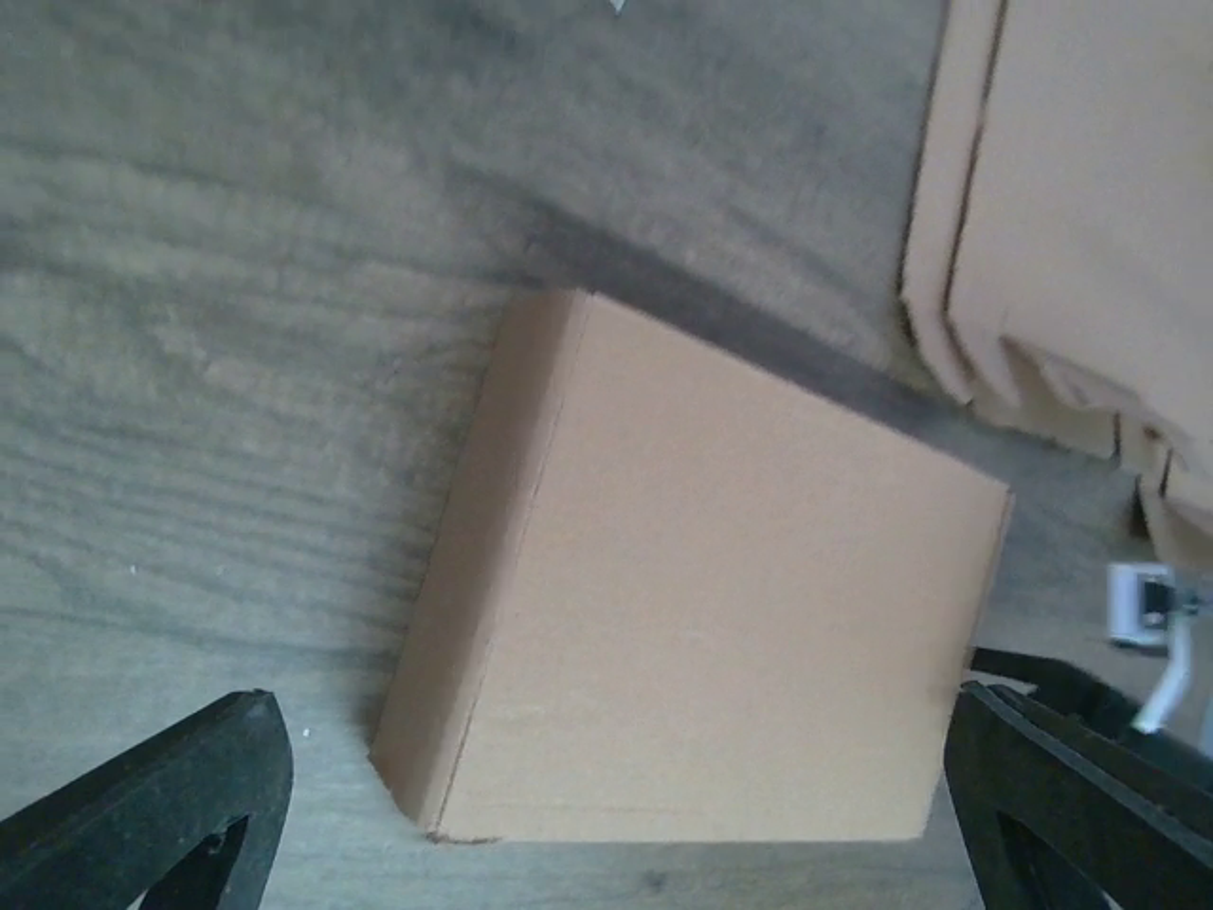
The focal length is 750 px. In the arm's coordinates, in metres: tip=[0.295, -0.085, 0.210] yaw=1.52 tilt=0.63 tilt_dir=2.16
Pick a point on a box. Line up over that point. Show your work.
Box: at (706, 586)
Going straight down, the gripper lands at: (337, 523)
Offset right in the picture ≈ 0.117 m
Offset up in the picture ≈ -0.025 m
Picture right, in the arm's axes = (cos(yaw), sin(yaw)) = (cos(1.52), sin(1.52)) = (0.051, 0.999)
Picture up, in the arm's axes = (-sin(yaw), cos(yaw)) = (-0.999, 0.051)
Move = offset right × picture right + offset up × picture up = 0.117 × (0.051, 0.999) + (-0.025) × (-0.999, 0.051) = (0.031, 0.116) m
Target = tip + move = (0.295, -0.085) + (0.031, 0.116) = (0.326, 0.031) m
Distance to move = √(0.031² + 0.116²) = 0.120 m
Already lined up (within 0.02 m)? 0.120 ≥ 0.02, so no
